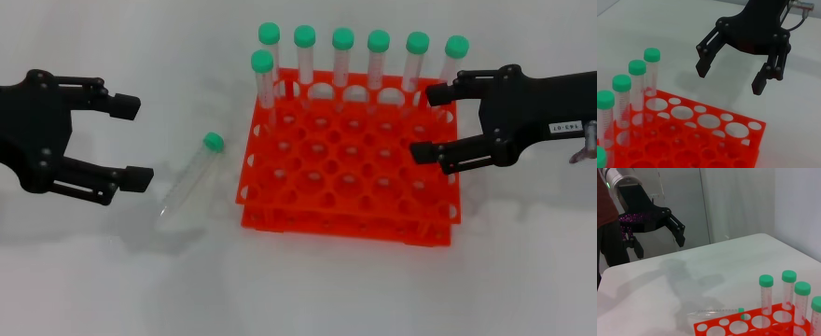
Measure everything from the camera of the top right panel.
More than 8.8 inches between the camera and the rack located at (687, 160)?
Yes.

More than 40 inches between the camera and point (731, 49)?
No.

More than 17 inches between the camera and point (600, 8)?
Yes.

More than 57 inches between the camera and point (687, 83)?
No.

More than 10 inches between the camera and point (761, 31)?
Yes.

